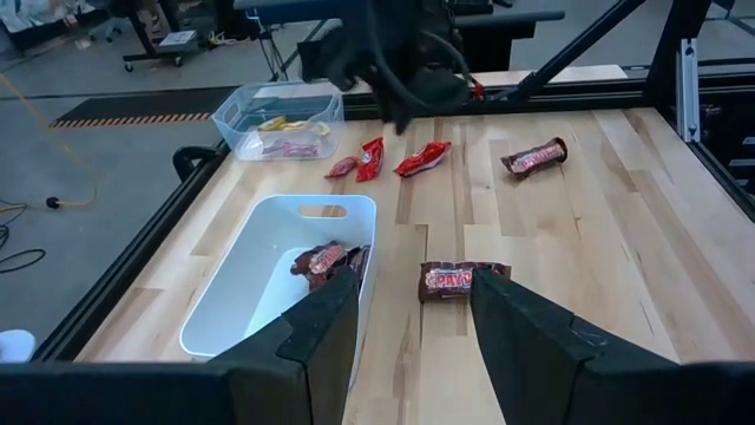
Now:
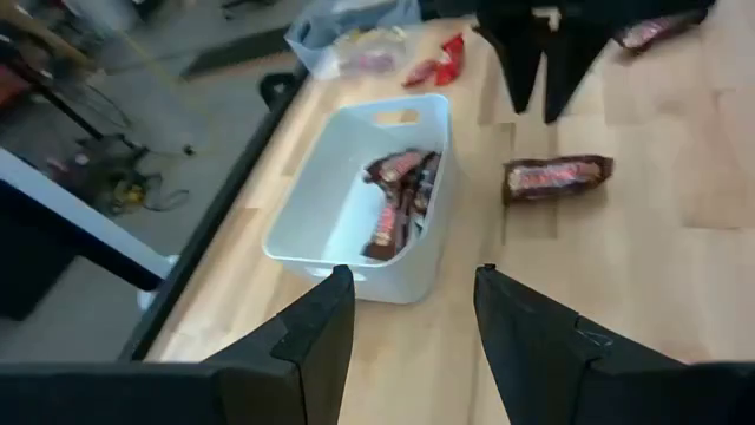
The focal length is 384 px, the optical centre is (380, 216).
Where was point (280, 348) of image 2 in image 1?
on the gripper
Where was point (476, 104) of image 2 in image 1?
[393, 204]
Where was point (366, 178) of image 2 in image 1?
[293, 269]
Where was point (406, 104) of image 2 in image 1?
[334, 201]
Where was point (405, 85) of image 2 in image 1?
[327, 177]
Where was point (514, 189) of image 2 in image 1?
[430, 288]
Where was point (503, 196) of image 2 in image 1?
[419, 294]
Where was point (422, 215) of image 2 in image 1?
hidden
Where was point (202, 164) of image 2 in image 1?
[68, 221]
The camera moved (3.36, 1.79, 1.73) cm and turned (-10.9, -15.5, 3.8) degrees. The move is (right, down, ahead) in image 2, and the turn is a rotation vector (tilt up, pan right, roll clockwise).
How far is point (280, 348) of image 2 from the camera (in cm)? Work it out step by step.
Same point in image 1: it moves with the camera, so can't triangulate
Depth by eye ≈ 6.2 cm
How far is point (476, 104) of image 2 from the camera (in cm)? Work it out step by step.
Same point in image 1: (393, 204)
Lens distortion: small
Corrected for the turn = (393, 204) rotated by (10.9, 15.5, -3.8) degrees = (499, 122)
Shift in x = 499 − 476 = 23 px
Pixels from centre = 499 − 380 = 119 px
Depth = (focal length × move right − pixels from centre × move ahead) / shift = (384 × 3.36 − 119 × 1.73) / 23 = (1290.24 − 205.87) / 23 = 1084.37 / 23 = 47.1 cm
